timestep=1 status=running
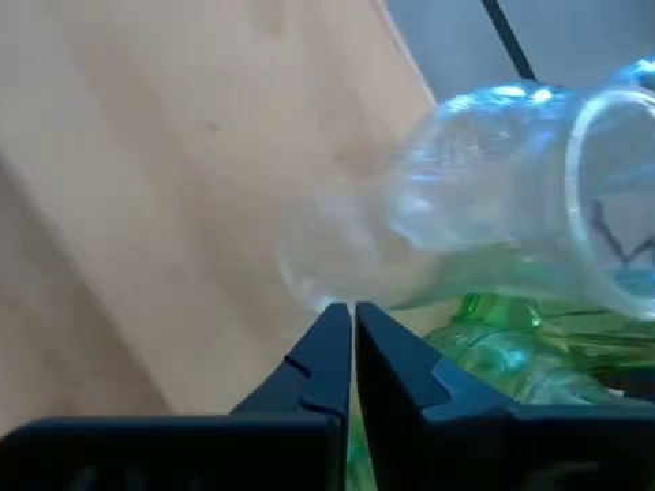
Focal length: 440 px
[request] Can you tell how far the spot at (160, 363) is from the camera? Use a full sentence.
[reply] The camera sees the spot at (160, 363) at a depth of 17.9 centimeters.
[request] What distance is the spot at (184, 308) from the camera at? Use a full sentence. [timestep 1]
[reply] Relative to the camera, the spot at (184, 308) sits at a depth of 18.5 centimeters.
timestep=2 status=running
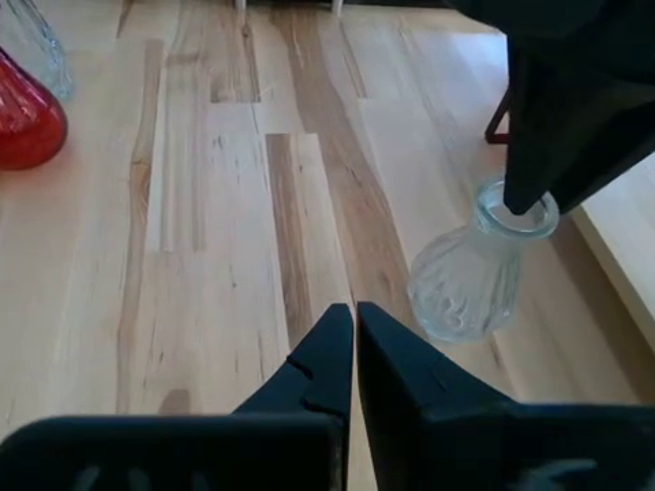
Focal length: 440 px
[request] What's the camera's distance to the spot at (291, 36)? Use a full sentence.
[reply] In this image, the depth of the spot at (291, 36) is roughly 45.9 centimeters.
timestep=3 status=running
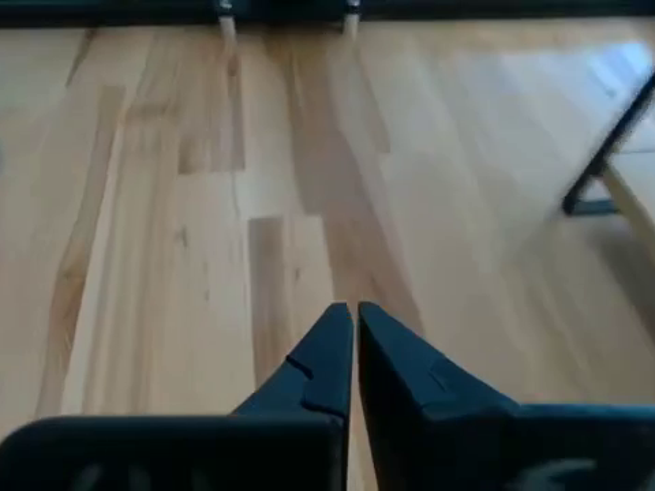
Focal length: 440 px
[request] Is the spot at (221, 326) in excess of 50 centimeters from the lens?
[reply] no
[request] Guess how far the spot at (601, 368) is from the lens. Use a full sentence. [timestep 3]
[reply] The distance between the camera and the spot at (601, 368) comes out to 22.6 centimeters.
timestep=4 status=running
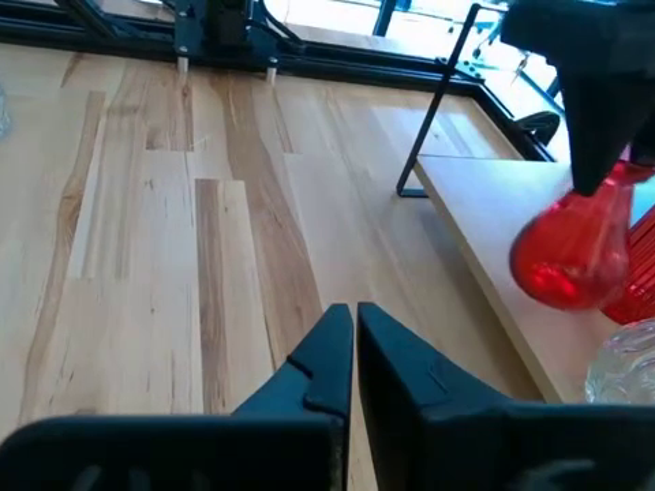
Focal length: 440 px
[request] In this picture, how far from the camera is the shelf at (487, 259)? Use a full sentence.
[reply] The shelf at (487, 259) has a depth from the camera of 34.3 centimeters.
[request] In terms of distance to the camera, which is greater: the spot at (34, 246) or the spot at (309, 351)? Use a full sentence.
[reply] Of the spot at (34, 246) and the spot at (309, 351), the camera is farther from the spot at (34, 246).
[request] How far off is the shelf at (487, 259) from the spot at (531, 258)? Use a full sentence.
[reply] The shelf at (487, 259) lies at a distance from the spot at (531, 258) of about 6.2 centimeters.
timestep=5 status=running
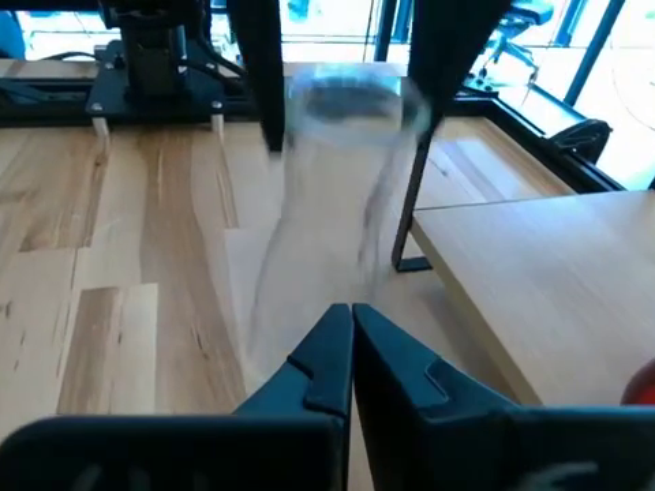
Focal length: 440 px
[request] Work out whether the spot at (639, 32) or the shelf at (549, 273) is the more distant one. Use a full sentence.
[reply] Looking at the spot at (639, 32) and the shelf at (549, 273), the one further back is the spot at (639, 32).
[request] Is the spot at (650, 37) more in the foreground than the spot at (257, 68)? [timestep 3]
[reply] no
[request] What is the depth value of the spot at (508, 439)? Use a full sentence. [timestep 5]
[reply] From the lens, the spot at (508, 439) is about 3.7 centimeters away.
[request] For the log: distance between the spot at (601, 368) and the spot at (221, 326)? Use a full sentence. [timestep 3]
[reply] The real-world distance between the spot at (601, 368) and the spot at (221, 326) is approximately 19.3 centimeters.
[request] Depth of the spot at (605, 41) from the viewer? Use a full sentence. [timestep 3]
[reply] The spot at (605, 41) sits 41.2 centimeters from the camera.
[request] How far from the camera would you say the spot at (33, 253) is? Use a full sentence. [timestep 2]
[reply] The distance between the lens and the spot at (33, 253) is 27.4 centimeters.
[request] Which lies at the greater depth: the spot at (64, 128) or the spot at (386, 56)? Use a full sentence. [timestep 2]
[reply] Looking at the spot at (64, 128) and the spot at (386, 56), the one further back is the spot at (386, 56).
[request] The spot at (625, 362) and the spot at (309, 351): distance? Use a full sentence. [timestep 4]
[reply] As the crow flies, the spot at (625, 362) to the spot at (309, 351) is 24.5 centimeters.
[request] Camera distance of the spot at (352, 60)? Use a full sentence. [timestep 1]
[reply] The z-distance from the camera to the spot at (352, 60) is 23.2 centimeters.
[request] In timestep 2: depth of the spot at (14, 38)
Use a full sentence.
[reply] Looking through the camera, the spot at (14, 38) is about 30.5 centimeters away.
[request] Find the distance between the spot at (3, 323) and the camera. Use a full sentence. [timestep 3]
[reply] The spot at (3, 323) is at a depth of 21.4 centimeters.
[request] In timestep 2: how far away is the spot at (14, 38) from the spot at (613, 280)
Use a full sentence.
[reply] The straight-line distance between the spot at (613, 280) and the spot at (14, 38) is 43.7 centimeters.
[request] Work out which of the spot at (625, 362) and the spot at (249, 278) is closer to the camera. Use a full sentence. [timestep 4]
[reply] Of the two, the spot at (625, 362) and the spot at (249, 278), the one nearest the camera is the spot at (625, 362).
